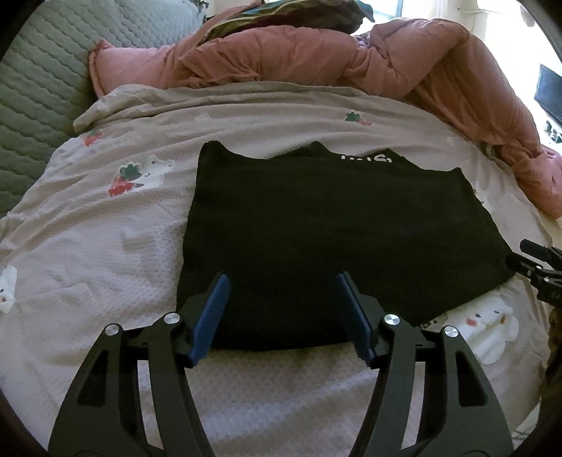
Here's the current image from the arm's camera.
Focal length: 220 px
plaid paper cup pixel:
not found
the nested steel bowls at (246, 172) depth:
not visible
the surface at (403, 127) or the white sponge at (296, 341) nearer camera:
no white sponge visible
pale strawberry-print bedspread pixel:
(105, 225)
